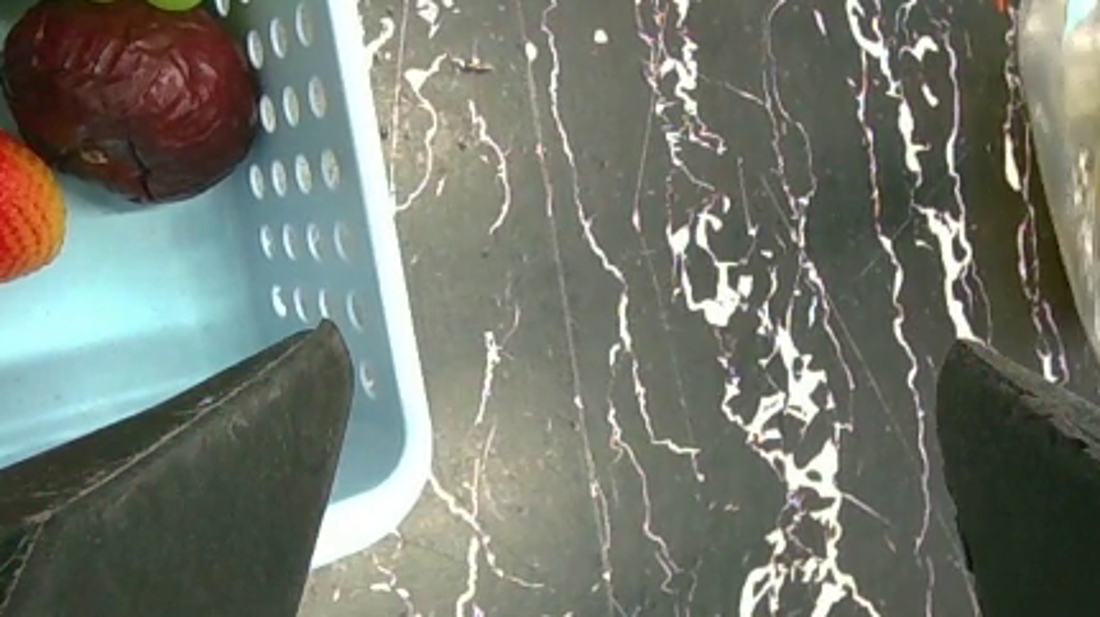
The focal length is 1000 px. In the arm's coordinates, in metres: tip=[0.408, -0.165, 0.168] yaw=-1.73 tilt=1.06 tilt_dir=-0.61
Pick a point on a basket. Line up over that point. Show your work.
Basket: at (169, 294)
Going straight down, the gripper lands at: (303, 313)
Offset right in the picture ~ -0.034 m
Offset up in the picture ~ 0.006 m
Picture right, in the arm's axes = (cos(yaw), sin(yaw)) = (cos(-1.73), sin(-1.73)) = (-0.159, -0.987)
Picture up, in the arm's axes = (-sin(yaw), cos(yaw)) = (0.987, -0.159)
Move = offset right * picture right + offset up * picture up = -0.034 * (-0.159, -0.987) + 0.006 * (0.987, -0.159) = (0.011, 0.033) m
Goal = tip + move = (0.408, -0.165) + (0.011, 0.033) = (0.419, -0.132) m
Length of the move = sqrt(0.011**2 + 0.033**2) = 0.035 m
Lined up before the move (within 0.02 m)? 0.035 >= 0.02, so no
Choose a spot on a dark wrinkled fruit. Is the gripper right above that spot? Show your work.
Dark wrinkled fruit: at (131, 95)
Going straight down, the gripper lands at: (303, 313)
Offset right in the picture ~ -0.052 m
Offset up in the picture ~ 0.046 m
Picture right, in the arm's axes = (cos(yaw), sin(yaw)) = (cos(-1.73), sin(-1.73)) = (-0.159, -0.987)
Picture up, in the arm's axes = (-sin(yaw), cos(yaw)) = (0.987, -0.159)
Move = offset right * picture right + offset up * picture up = -0.052 * (-0.159, -0.987) + 0.046 * (0.987, -0.159) = (0.054, 0.044) m
Goal = tip + move = (0.408, -0.165) + (0.054, 0.044) = (0.462, -0.121) m
Length of the move = sqrt(0.054**2 + 0.044**2) = 0.070 m
Lined up (within 0.02 m)? 0.070 >= 0.02, so no
